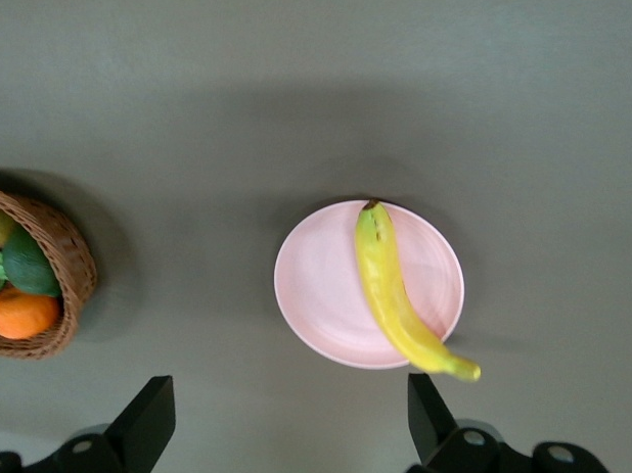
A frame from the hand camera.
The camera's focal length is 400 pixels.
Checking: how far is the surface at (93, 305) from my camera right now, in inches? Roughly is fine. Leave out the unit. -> 21
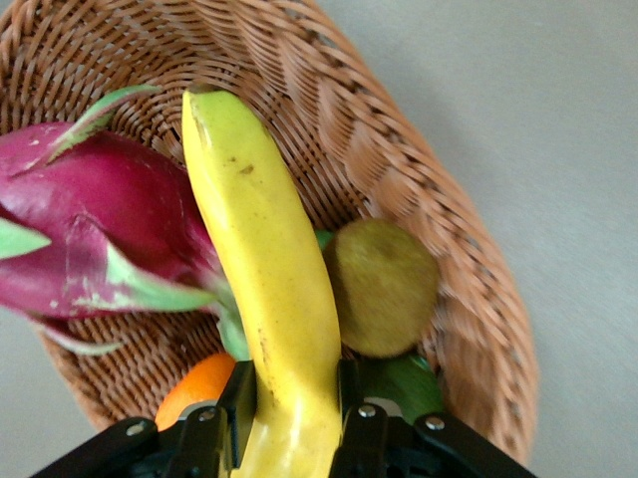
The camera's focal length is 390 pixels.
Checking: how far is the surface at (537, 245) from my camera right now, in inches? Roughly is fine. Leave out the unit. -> 8
